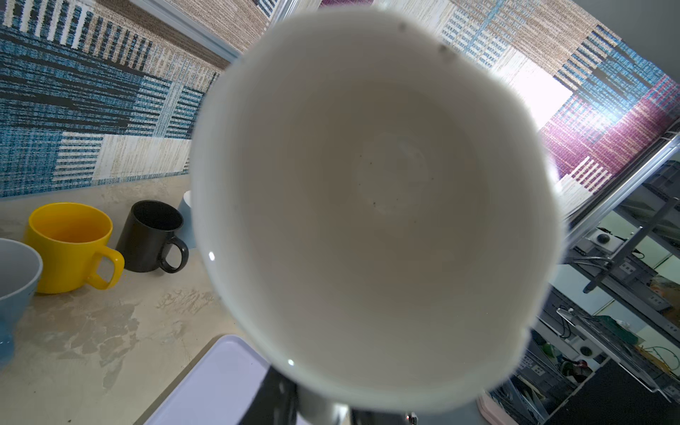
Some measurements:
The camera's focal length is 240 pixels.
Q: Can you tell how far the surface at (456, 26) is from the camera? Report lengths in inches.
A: 24.5 inches
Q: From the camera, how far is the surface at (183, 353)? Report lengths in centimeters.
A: 37.3 centimeters
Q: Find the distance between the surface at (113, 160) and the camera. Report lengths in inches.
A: 21.6 inches
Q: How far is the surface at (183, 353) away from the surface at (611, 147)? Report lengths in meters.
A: 1.045 meters
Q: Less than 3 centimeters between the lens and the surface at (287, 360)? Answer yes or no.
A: no
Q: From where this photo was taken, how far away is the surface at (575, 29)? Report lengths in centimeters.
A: 57.0 centimeters
